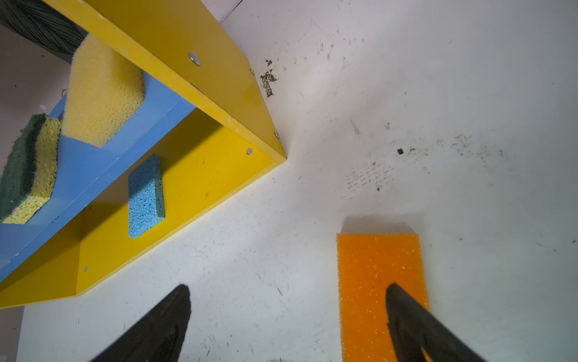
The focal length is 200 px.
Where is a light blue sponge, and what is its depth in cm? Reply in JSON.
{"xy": [145, 180], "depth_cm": 35.8}
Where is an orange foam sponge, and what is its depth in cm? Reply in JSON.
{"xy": [378, 260], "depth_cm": 17.4}
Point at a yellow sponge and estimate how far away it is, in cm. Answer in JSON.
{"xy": [105, 97], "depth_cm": 15.5}
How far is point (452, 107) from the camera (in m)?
0.194
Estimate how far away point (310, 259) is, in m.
0.220
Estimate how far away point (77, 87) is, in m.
0.176
